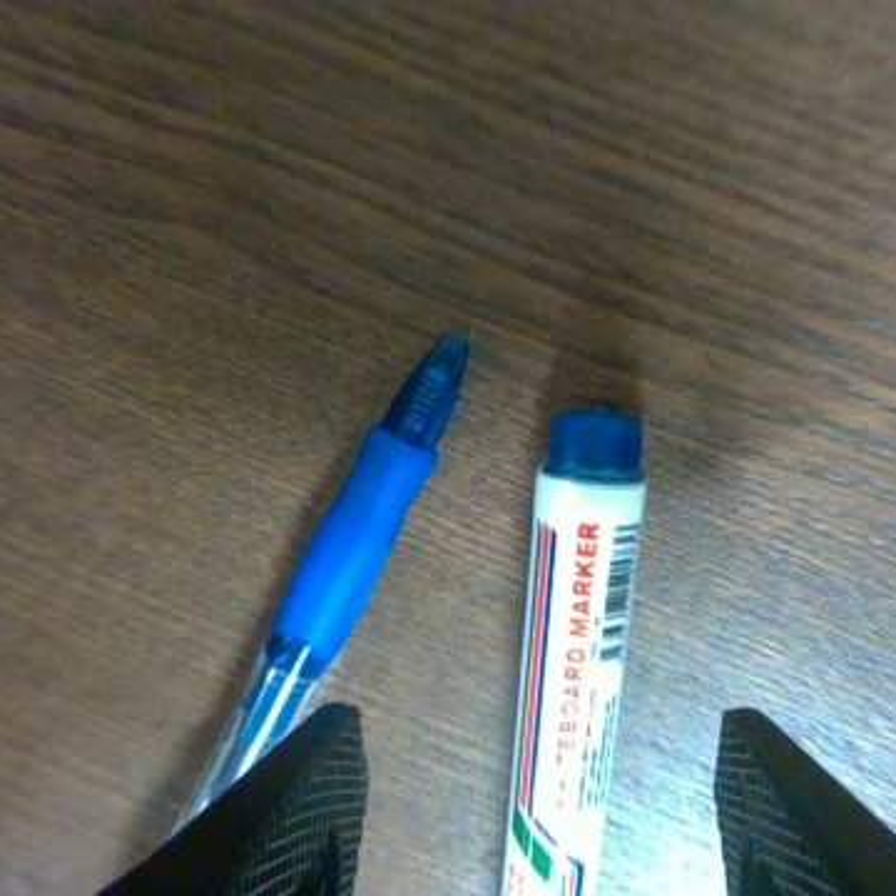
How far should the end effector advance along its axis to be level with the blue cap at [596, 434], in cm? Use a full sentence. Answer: The fingertips would draw even with the blue cap at [596, 434] after a forward move of 3.1 cm.
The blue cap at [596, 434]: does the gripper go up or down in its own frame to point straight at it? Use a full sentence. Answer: In the gripper's frame, the vertical direction toward the blue cap at [596, 434] is up.
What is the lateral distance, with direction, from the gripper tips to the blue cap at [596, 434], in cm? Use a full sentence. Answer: The sideways correction needed to align the end effector with the blue cap at [596, 434] is 0.7 cm right.
